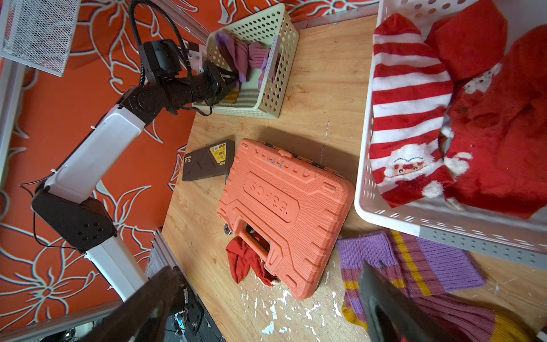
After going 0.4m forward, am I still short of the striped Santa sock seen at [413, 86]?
No.
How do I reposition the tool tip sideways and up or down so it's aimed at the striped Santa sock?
Right: 0.168m, up: 0.066m.
